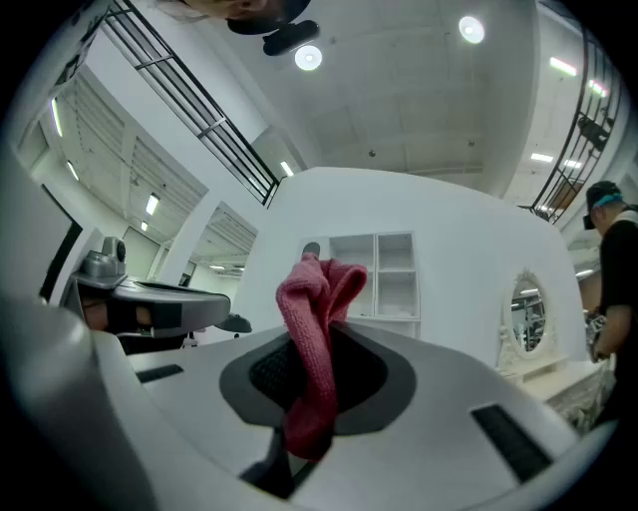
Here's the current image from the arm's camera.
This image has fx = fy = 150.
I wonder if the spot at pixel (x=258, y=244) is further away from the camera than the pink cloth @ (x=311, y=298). Yes
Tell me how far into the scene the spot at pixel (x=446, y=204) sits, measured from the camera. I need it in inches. 49.6
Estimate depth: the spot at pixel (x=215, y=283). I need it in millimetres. 5231
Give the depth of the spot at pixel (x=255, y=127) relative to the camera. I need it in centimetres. 307.9
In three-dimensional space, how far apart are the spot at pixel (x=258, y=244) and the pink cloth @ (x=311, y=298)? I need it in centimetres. 246.8
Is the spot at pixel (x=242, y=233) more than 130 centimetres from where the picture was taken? Yes
